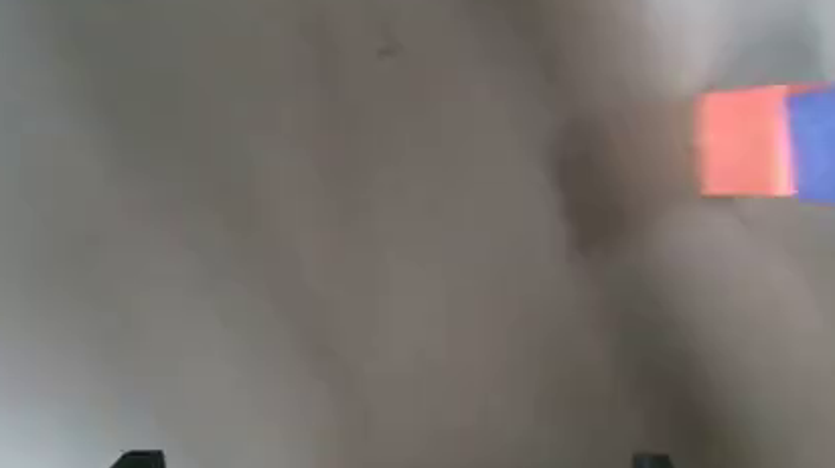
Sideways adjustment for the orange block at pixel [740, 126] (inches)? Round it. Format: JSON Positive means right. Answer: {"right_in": 7}
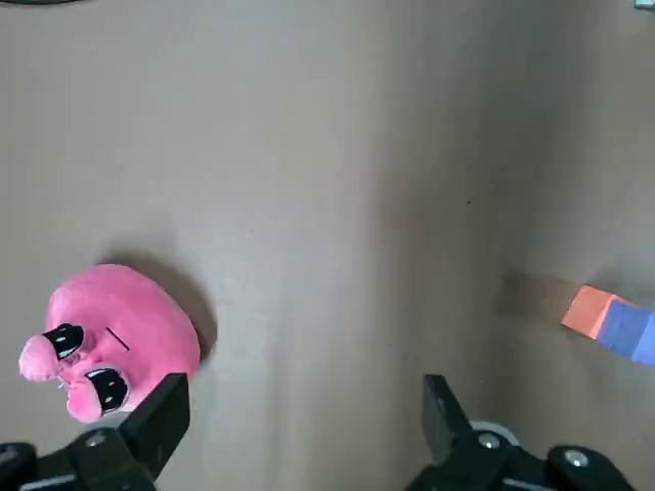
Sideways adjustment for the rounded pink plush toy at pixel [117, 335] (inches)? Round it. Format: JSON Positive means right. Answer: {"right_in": -9}
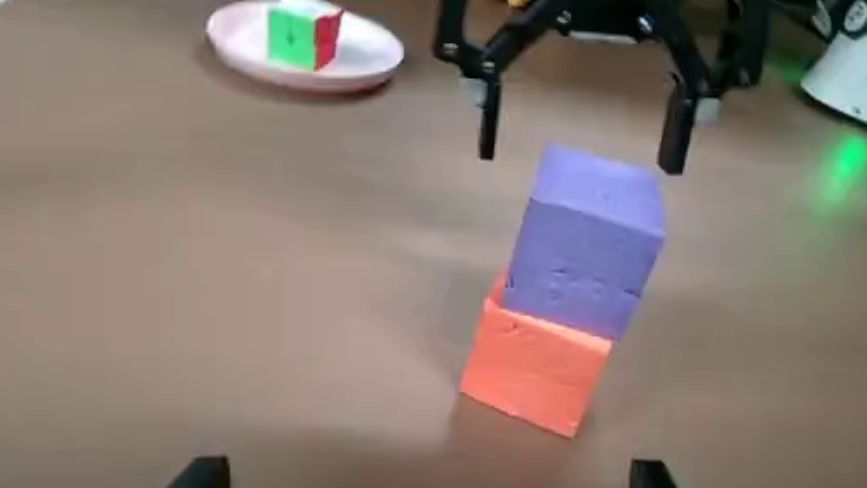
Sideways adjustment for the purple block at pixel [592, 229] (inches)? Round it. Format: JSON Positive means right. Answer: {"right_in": 2}
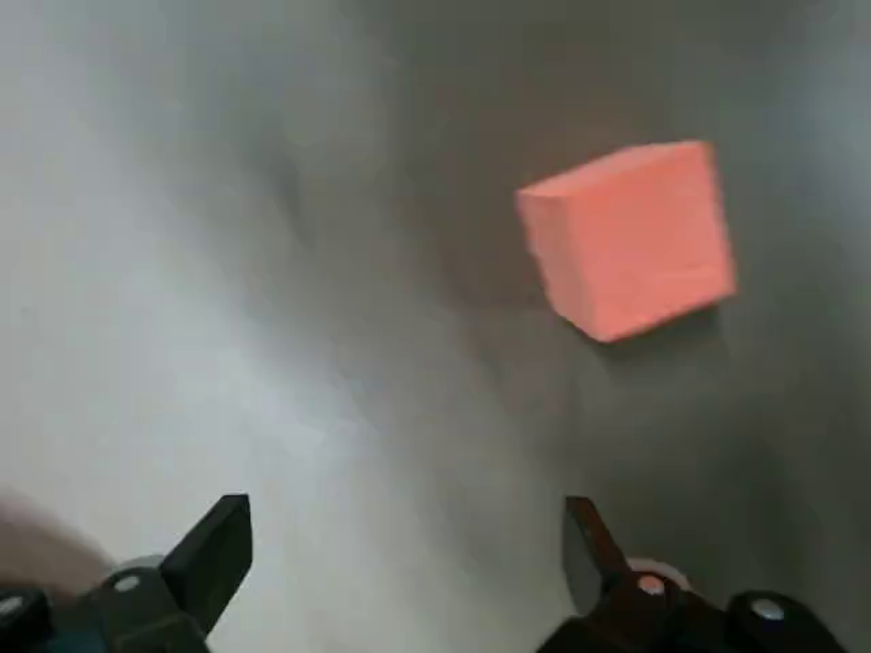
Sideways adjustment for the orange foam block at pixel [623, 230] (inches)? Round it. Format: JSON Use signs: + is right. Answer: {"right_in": 3}
